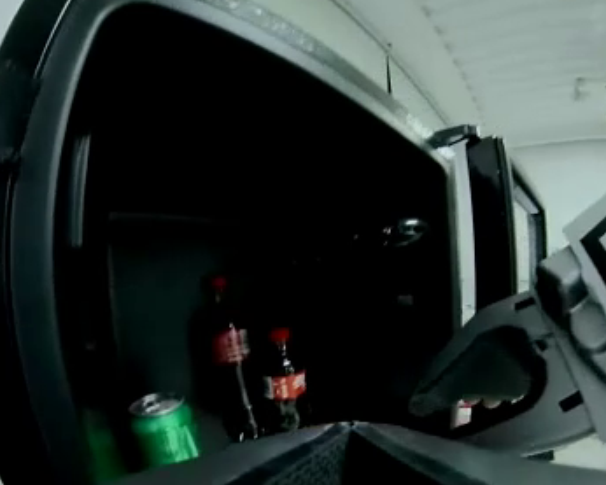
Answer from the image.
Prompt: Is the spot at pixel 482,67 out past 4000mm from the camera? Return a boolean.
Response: false

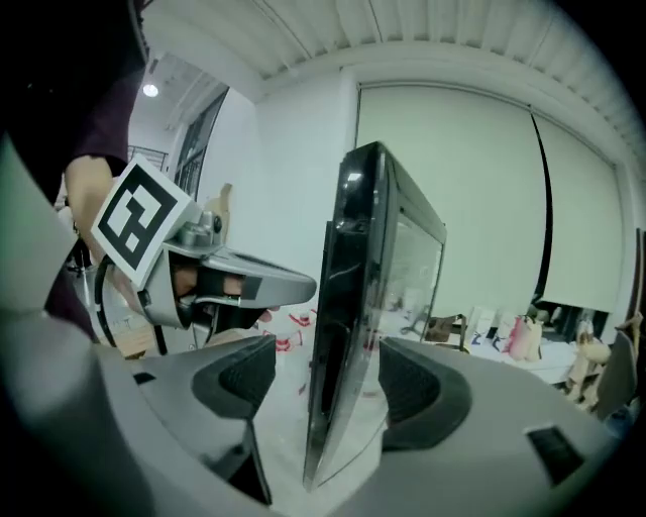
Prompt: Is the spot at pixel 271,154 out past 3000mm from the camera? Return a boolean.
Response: false

